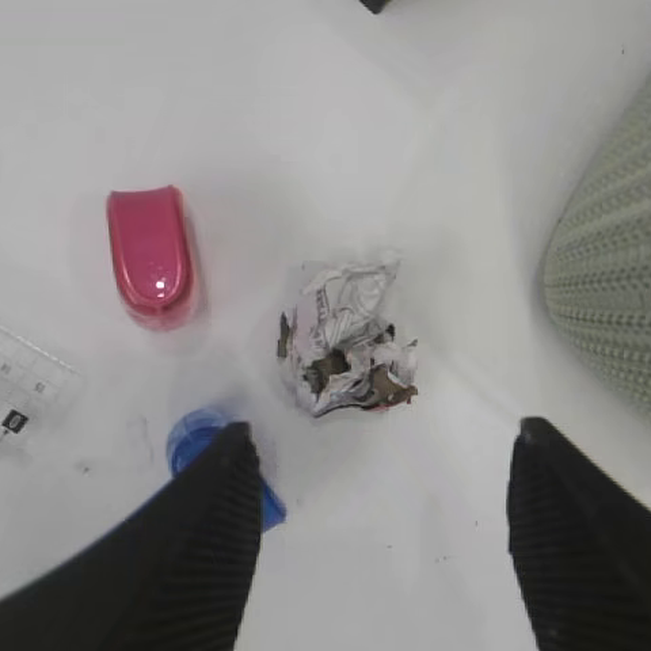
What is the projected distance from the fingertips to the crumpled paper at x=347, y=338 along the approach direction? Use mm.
68 millimetres
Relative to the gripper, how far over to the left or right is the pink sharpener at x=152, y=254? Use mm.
left by 57 millimetres
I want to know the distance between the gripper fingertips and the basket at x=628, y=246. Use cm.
8.3 centimetres
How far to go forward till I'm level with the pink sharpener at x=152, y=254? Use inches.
2.4 inches
